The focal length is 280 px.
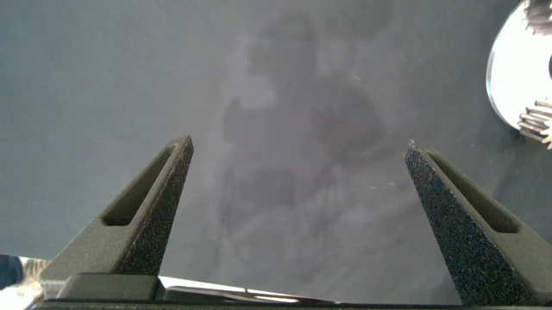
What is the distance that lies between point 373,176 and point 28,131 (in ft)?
1.189

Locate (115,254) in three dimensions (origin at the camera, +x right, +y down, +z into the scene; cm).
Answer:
(-3.9, 2.4, 6.8)

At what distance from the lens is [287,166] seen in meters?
0.291

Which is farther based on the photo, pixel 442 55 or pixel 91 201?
pixel 91 201

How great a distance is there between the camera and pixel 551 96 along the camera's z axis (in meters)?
0.248

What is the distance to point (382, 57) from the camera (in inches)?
9.77

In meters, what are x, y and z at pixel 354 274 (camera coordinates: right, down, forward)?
(0.095, 0.146, 0.339)

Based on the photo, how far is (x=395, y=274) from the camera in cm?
33.5

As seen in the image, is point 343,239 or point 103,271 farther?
point 343,239

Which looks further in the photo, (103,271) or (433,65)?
(433,65)

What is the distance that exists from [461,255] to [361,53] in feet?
0.666

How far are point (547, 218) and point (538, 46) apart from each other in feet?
0.609

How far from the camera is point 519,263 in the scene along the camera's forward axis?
67 millimetres

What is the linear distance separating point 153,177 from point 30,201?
33.2 centimetres

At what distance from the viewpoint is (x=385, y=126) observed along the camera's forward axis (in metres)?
0.270

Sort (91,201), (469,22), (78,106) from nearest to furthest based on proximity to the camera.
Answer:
1. (469,22)
2. (78,106)
3. (91,201)

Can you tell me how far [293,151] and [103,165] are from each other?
0.204 meters

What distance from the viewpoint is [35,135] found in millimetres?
290

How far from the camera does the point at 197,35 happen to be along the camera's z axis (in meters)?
0.249

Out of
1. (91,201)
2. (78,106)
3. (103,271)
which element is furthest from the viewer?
(91,201)

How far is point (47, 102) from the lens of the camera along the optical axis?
0.276 m

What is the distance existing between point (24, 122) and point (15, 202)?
0.347 feet

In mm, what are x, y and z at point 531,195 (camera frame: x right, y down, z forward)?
(267, 42, 289)
